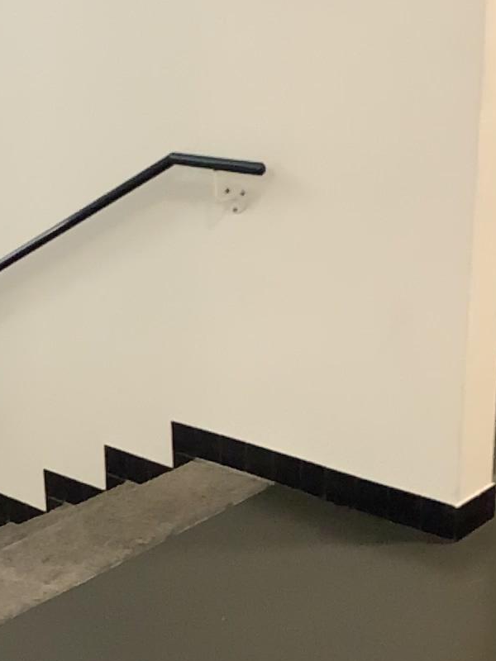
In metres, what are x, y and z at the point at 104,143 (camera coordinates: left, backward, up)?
(0.42, -3.83, 0.54)

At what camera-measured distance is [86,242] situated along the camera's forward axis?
3.98 m

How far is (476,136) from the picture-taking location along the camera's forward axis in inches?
120

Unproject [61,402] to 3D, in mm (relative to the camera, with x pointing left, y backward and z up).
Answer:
(603, -4223, -235)

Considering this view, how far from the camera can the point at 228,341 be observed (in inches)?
145

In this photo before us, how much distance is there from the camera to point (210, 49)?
3.48m

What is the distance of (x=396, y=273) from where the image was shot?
3281 mm

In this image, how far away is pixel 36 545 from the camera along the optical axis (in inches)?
131

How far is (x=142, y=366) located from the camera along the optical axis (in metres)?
3.94

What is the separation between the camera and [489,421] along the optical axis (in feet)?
11.0

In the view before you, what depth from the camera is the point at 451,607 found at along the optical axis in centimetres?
299
